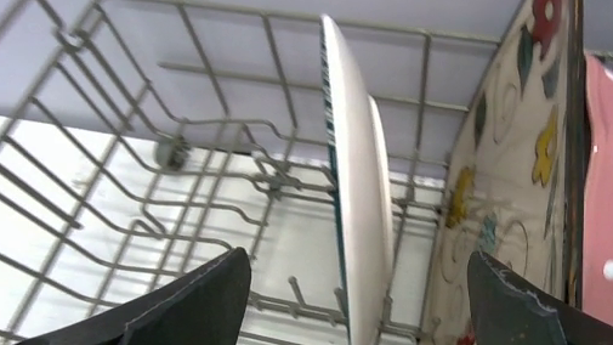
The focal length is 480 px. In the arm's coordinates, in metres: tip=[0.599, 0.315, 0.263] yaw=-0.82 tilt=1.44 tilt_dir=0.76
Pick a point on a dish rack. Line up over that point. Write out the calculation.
Dish rack: at (163, 174)
Spot straight below the gripper: (369, 321)
Offset right in the picture ≈ -0.192 m
Offset up in the picture ≈ 0.177 m
Picture right, in the arm's axes = (cos(yaw), sin(yaw)) = (cos(-0.82), sin(-0.82)) = (0.682, -0.731)
Picture up, in the arm's axes = (-sin(yaw), cos(yaw)) = (0.731, 0.682)
Move = offset right × picture right + offset up × picture up = -0.192 × (0.682, -0.731) + 0.177 × (0.731, 0.682) = (-0.002, 0.261) m
Goal = tip + move = (0.599, 0.315) + (-0.002, 0.261) = (0.597, 0.576) m
Distance to move = √((-0.002)² + 0.261²) = 0.261 m
Already lined up (within 0.02 m)? 0.261 ≥ 0.02, so no
